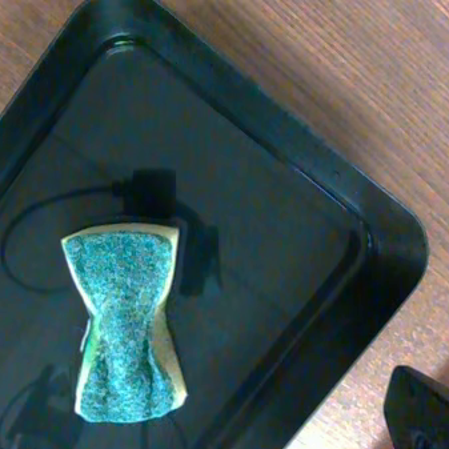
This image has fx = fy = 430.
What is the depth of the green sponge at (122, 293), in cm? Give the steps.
Real span ≈ 9.4 cm
Edge pixels: (119, 224), (129, 422)
Span in pixels = sqrt((129 - 119)^2 + (422 - 224)^2) = 198 px
Depth = focal length * real span / span in pixels = 430 * 9.4 / 198 = 20.4 cm
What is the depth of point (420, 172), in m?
0.233
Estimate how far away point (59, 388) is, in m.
0.232
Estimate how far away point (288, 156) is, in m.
0.219
